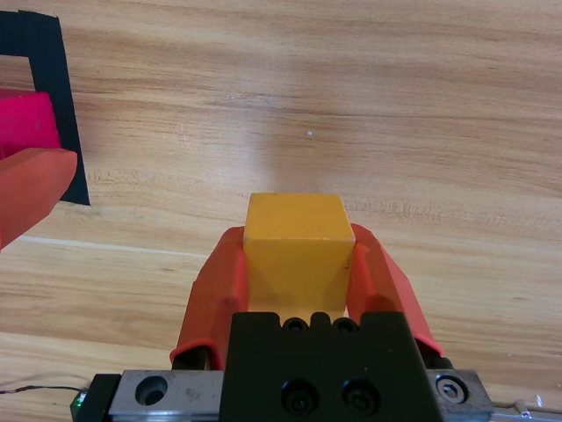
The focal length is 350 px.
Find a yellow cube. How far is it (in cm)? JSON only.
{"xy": [299, 239], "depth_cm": 12.3}
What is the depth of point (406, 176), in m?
0.20
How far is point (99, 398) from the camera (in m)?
0.07
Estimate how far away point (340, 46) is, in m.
0.17
